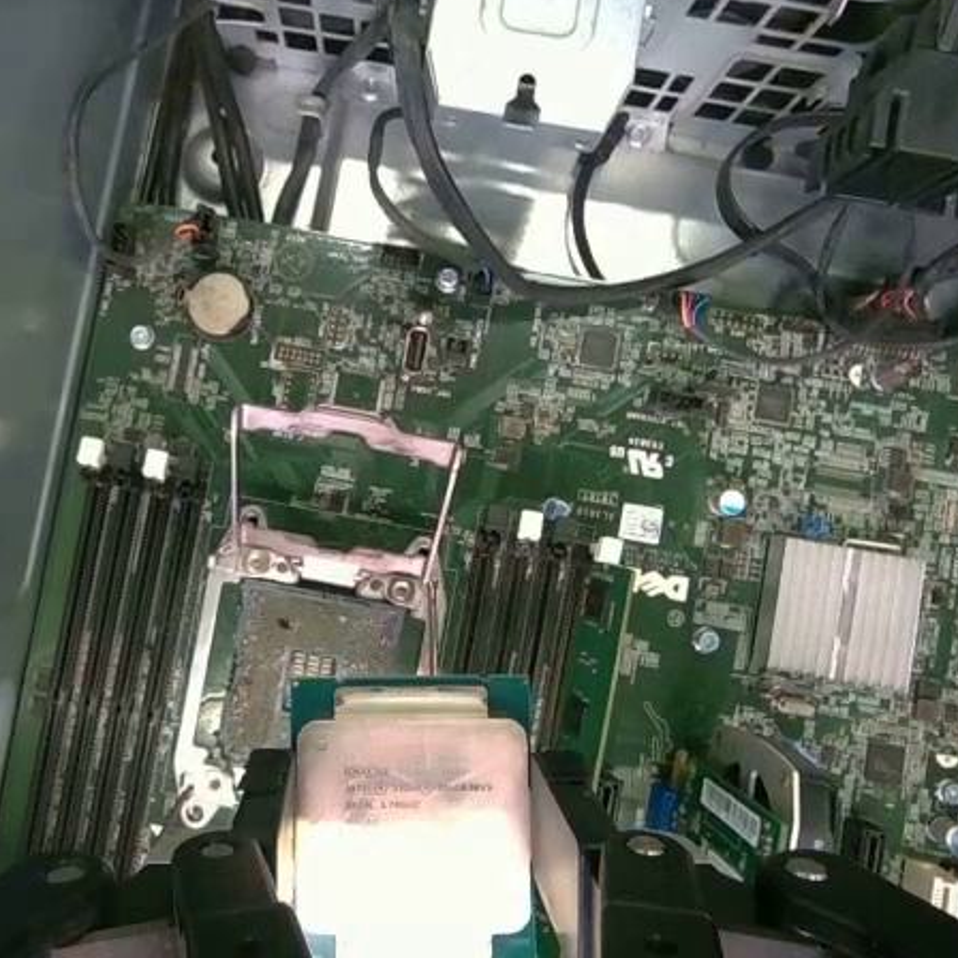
Prompt: Planning a pinch grasp on the finned heatsink: how wide is it, in mm?
Response: 47

Prompt: Tell me how far it is between the cpu cover seen at (353, 430) and the finned heatsink seen at (841, 610). I need it in mm.
Response: 159

